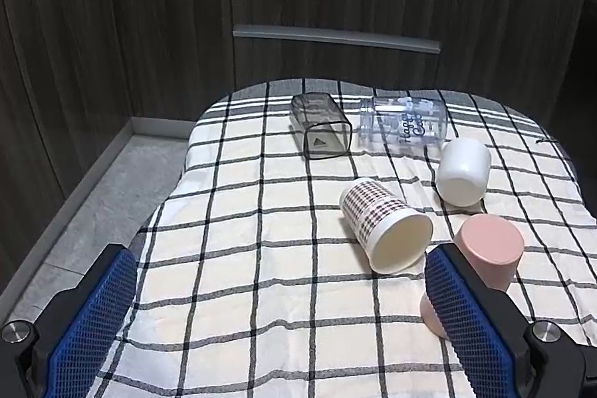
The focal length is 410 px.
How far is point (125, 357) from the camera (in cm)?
30.0
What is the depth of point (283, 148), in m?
0.566
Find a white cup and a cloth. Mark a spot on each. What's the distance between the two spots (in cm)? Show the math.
White cup: pixel (393, 234), depth ≈ 36.4 cm
Cloth: pixel (276, 397), depth ≈ 28.0 cm
Offset across the image ≈ 16.0 cm
Depth offset = 36.4 − 28.0 = 8.4 cm
Total distance = √(offset across the image² + depth offset²) = √(16.0² + 8.4²) = 18.1 cm
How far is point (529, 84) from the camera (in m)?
1.049
